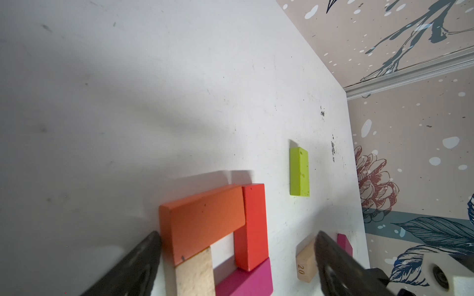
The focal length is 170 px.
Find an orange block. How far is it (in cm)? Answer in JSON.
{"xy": [198, 219], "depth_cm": 10.2}
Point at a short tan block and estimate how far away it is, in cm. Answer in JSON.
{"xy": [306, 267], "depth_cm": 20.2}
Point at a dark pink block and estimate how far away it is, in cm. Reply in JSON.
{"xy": [252, 283], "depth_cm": 13.0}
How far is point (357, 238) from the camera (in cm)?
47.6
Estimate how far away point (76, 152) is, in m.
0.08
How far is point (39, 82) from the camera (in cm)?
7.2
